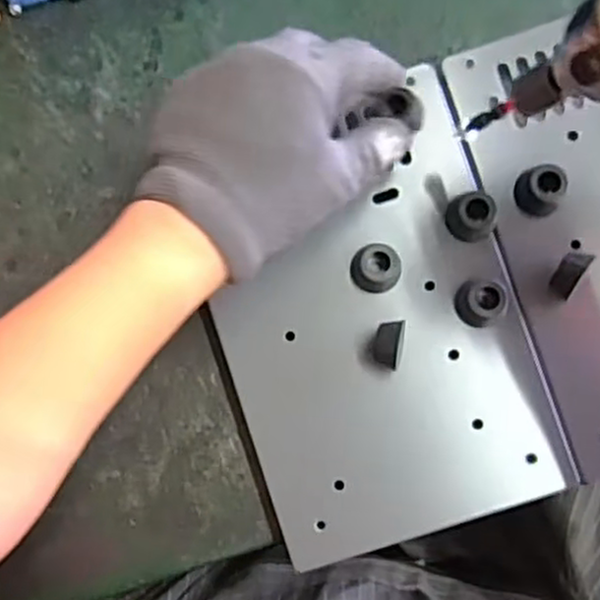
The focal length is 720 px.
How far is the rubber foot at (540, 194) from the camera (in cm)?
36.0
